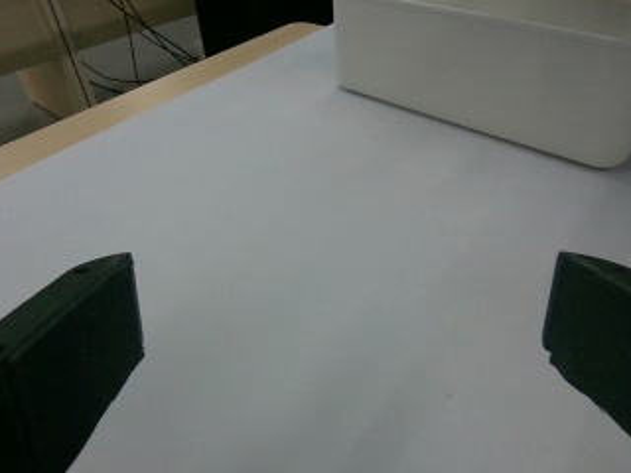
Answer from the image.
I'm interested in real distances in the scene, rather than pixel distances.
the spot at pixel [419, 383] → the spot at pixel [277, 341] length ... 7.4 cm
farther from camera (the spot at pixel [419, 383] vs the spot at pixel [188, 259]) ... the spot at pixel [188, 259]
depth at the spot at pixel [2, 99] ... 193.4 cm
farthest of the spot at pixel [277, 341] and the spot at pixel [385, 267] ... the spot at pixel [385, 267]
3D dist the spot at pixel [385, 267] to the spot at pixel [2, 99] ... 232.8 cm
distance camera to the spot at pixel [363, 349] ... 22.0 cm
